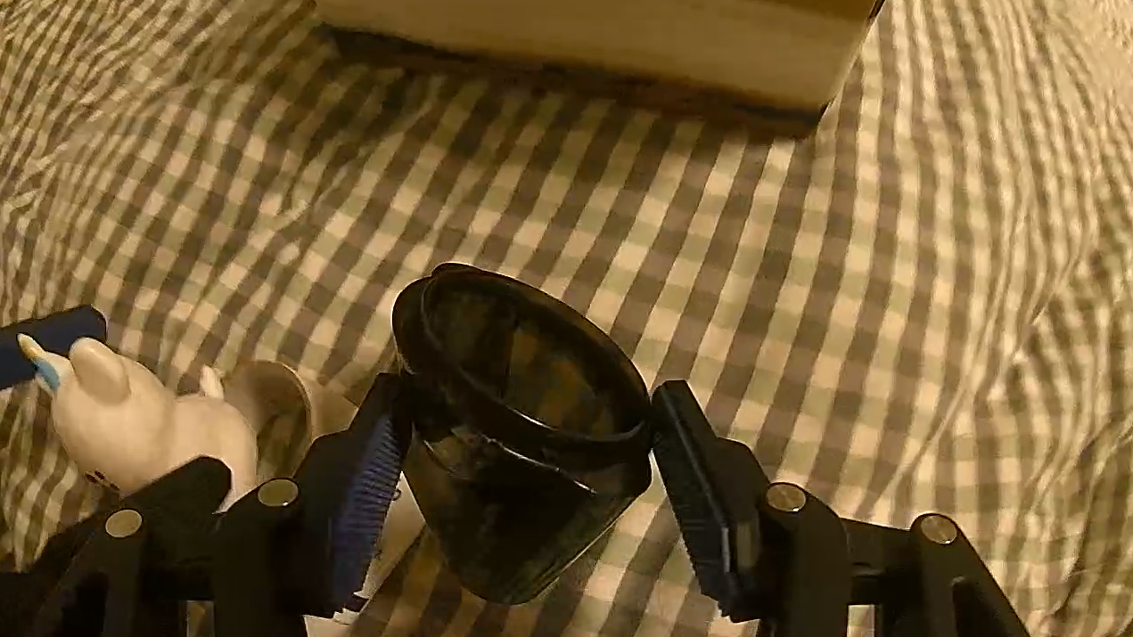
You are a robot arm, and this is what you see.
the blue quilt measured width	not found
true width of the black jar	4.5 centimeters
